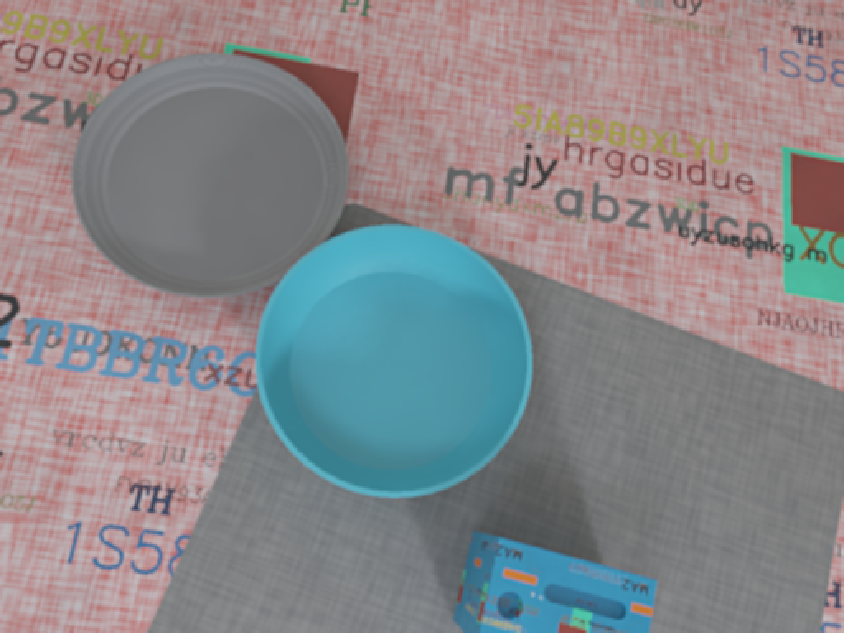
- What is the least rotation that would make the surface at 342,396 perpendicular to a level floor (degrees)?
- About 90°
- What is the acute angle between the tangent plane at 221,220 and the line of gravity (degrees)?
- About 90°
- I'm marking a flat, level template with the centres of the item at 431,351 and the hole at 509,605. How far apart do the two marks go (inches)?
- About 5 in
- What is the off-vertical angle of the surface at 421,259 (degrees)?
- About 28°
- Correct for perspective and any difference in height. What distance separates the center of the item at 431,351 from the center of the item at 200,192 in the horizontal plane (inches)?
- About 6 in
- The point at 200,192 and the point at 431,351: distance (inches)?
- About 7 in
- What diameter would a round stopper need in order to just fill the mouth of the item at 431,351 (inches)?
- About 6 in
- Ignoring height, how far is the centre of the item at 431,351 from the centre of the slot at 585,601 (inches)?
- About 6 in
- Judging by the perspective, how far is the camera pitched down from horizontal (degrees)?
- About 74°
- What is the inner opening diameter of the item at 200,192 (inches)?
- About 6 in
